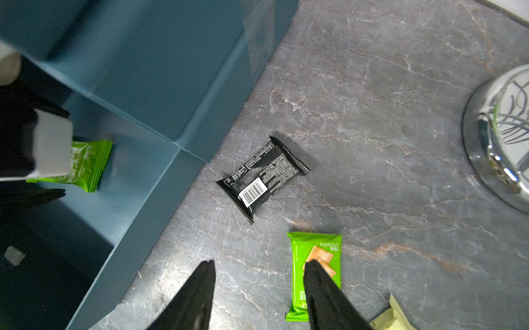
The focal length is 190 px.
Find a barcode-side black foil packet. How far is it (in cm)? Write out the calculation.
Position in the image: (256, 181)
Edge pixels: (234, 202), (292, 154)
Span in the image = sqrt((292 - 234)^2 + (202 - 154)^2) = 75 px
Actual span: about 7.3 cm
Depth = focal length * actual span / span in the image = 190 * 7.3 / 75 = 18.5 cm
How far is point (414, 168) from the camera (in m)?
0.193
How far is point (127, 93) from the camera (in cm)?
8.5
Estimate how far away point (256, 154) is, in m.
0.188
